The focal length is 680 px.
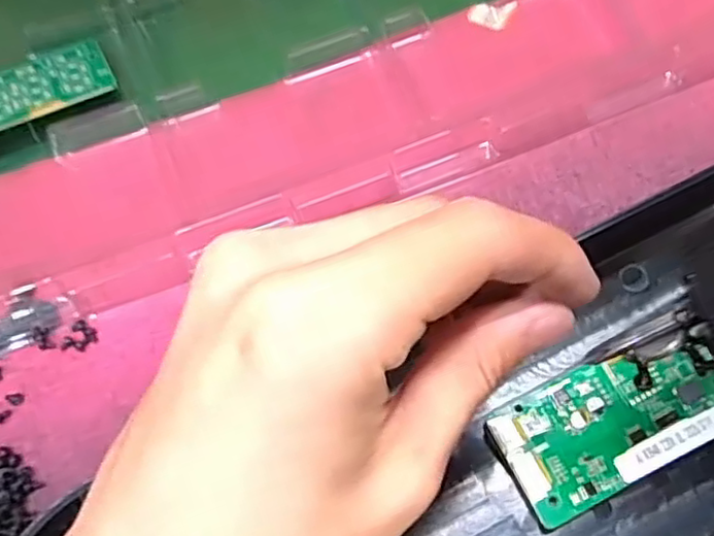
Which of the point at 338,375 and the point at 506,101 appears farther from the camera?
the point at 506,101

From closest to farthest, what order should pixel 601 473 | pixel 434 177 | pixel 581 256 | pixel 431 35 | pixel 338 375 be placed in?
pixel 338 375
pixel 581 256
pixel 601 473
pixel 434 177
pixel 431 35

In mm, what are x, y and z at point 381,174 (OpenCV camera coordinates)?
(13, -44, 323)

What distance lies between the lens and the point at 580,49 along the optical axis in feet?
1.135

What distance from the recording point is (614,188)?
12.26 inches

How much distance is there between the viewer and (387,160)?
1.074 feet

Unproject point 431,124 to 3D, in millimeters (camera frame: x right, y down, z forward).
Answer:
(38, -70, 334)

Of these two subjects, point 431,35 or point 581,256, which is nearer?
point 581,256

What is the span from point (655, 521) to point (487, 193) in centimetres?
15.7

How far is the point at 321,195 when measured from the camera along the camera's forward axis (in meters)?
0.321

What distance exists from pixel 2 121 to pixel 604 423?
0.307 metres

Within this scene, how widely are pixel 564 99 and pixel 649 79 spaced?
0.146 ft

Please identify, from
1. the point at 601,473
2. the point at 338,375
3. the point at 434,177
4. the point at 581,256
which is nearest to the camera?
the point at 338,375

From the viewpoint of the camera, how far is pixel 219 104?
35.4cm

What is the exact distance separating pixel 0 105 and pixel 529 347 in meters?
0.300

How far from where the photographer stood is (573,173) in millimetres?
317

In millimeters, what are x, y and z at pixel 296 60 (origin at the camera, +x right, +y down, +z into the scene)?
(-28, -102, 346)

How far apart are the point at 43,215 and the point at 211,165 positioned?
80mm

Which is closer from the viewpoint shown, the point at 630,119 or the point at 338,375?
the point at 338,375

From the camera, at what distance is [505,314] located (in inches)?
6.18

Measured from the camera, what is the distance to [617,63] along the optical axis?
1.113 feet

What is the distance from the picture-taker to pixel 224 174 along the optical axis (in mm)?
333

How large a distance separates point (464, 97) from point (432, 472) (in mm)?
237
